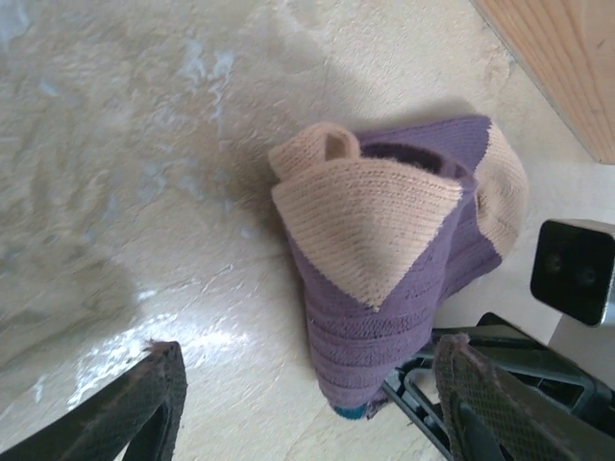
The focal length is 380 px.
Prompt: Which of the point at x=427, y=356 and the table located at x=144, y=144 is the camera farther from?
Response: The point at x=427, y=356

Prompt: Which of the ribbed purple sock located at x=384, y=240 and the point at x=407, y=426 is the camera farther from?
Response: The point at x=407, y=426

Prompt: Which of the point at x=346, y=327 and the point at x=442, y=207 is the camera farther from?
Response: The point at x=346, y=327

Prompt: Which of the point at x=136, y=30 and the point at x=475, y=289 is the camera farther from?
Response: The point at x=475, y=289

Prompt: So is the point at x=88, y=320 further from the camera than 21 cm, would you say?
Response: No

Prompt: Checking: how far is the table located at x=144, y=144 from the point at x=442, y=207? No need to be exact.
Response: 8 cm

